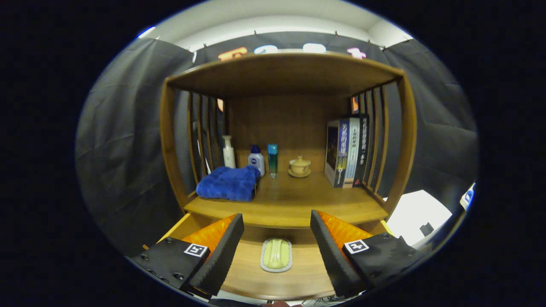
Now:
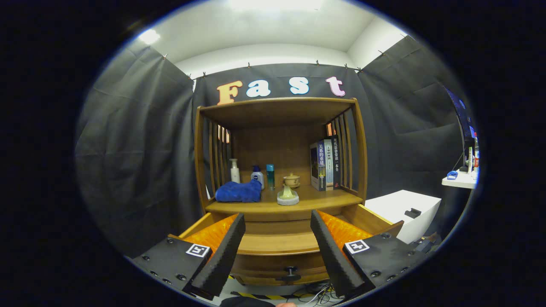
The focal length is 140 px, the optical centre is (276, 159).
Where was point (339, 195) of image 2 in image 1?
[359, 200]
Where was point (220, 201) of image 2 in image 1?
[203, 198]
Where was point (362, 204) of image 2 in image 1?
[385, 221]
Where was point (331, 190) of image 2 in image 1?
[349, 188]
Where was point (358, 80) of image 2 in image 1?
[384, 57]
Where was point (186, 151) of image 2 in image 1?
[184, 126]
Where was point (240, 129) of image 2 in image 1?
[237, 98]
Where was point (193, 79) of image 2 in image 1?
[193, 51]
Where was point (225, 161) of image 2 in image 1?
[214, 139]
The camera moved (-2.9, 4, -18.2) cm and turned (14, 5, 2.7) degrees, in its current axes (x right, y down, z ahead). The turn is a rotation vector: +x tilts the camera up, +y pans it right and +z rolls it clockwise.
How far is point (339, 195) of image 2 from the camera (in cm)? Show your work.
In image 1: (359, 200)
Lens distortion: too large to triangulate
Depth by eye ≈ 49.3 cm
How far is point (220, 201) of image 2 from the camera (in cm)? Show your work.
In image 1: (203, 198)
Lens distortion: too large to triangulate
Depth by eye ≈ 49.2 cm
